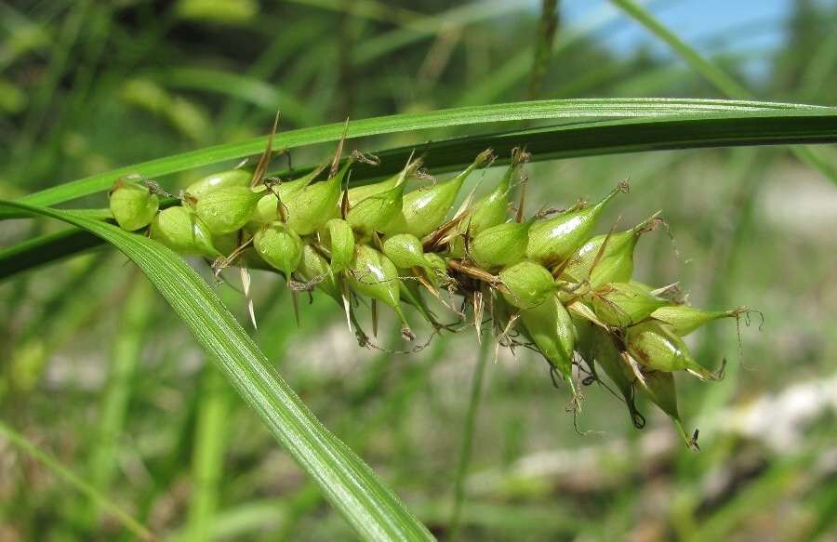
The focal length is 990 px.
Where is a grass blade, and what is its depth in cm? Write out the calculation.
Location: (427, 121)
Opposite edges: (25, 199), (834, 110)
Size in the image = sqrt((834 - 25)**2 + (199 - 110)**2) = 814 px
Physical size ~ 4.0 cm
Depth = focal length * physical size / size in the image = 990 * 4.0 / 814 = 4.9 cm
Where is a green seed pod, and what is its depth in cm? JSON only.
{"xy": [552, 337], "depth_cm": 4.9}
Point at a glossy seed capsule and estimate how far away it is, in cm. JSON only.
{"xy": [616, 369], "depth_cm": 4.9}
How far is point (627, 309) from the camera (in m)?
0.047
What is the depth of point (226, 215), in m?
0.047
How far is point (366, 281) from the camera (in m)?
0.048
